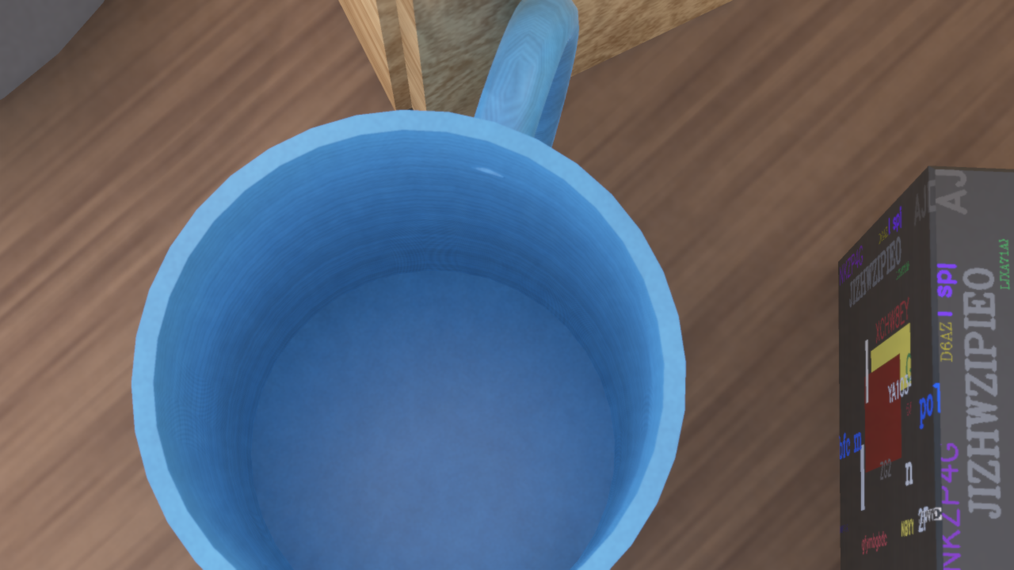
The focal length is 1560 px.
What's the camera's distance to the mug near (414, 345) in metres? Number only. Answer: 0.307
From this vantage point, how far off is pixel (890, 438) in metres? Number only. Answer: 0.267
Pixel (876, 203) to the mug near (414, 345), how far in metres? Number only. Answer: 0.099
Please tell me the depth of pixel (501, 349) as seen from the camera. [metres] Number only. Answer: 0.307
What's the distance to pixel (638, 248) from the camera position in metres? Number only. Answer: 0.219
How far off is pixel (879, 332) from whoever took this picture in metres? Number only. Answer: 0.277
